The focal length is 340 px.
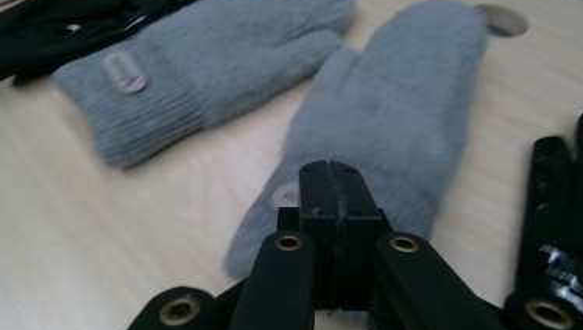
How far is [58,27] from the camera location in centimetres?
26.0

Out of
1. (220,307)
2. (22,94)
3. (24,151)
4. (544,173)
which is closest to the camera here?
(220,307)

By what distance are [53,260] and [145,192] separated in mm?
53

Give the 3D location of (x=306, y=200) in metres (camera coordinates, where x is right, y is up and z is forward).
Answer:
(0.004, -0.009, 0.087)

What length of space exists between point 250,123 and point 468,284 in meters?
0.15

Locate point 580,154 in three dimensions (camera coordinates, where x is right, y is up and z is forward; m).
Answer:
(0.156, 0.005, 0.180)

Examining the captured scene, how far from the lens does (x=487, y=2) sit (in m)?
0.29

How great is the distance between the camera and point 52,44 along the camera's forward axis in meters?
0.24

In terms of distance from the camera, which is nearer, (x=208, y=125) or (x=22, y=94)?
(x=208, y=125)

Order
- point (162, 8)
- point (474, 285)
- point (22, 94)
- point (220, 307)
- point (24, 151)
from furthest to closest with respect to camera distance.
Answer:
1. point (162, 8)
2. point (22, 94)
3. point (24, 151)
4. point (474, 285)
5. point (220, 307)

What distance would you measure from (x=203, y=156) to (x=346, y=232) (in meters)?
0.14

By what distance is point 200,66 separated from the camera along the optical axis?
0.20 m

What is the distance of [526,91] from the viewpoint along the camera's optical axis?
0.750 ft

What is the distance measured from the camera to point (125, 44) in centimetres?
20.9

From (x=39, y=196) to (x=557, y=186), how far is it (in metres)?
0.28

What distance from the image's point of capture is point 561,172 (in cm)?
17.5

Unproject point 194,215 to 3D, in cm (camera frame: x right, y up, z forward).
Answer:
(-5.1, -2.7, 17.9)

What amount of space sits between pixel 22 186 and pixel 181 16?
0.14 metres

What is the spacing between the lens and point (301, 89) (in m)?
0.23

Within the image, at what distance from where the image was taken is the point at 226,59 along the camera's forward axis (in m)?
0.21

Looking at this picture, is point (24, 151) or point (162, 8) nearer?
point (24, 151)

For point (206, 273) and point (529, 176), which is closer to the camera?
point (206, 273)

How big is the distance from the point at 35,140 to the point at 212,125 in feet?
0.37
